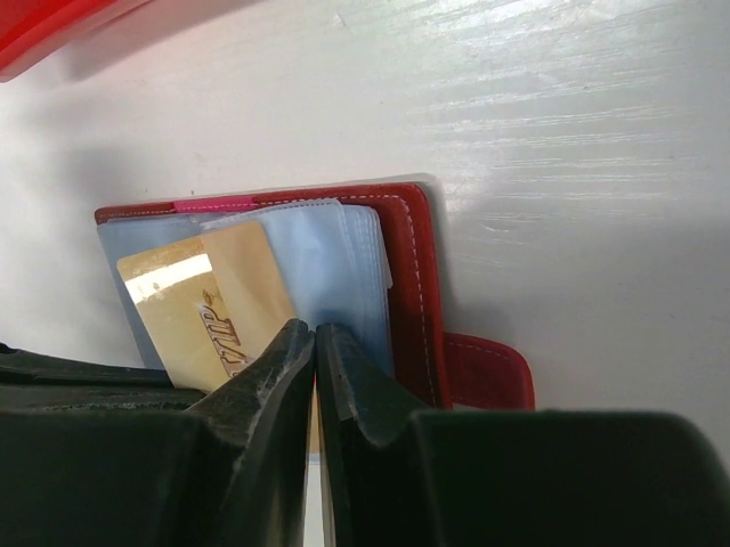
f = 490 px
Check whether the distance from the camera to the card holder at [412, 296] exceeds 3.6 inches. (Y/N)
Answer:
Y
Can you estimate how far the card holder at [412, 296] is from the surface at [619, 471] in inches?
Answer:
3.8 inches
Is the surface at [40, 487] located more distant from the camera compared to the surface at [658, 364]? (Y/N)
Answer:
N
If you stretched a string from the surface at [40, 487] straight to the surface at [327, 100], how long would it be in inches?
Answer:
4.5 inches
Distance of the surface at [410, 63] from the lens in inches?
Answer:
4.4 inches
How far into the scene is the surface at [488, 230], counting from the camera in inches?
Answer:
4.6 inches
